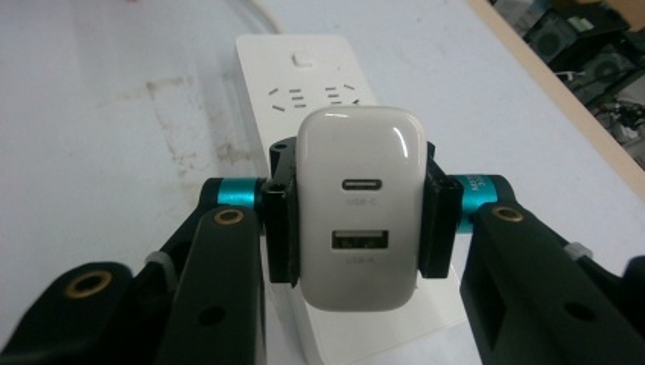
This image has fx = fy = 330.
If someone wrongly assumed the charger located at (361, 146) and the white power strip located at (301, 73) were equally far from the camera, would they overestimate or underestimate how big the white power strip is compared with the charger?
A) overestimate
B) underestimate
B)
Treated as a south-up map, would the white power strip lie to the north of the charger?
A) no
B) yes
A)
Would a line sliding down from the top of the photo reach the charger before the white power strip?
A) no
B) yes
A)
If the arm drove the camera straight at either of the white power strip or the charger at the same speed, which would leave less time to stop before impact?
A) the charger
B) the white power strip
A)
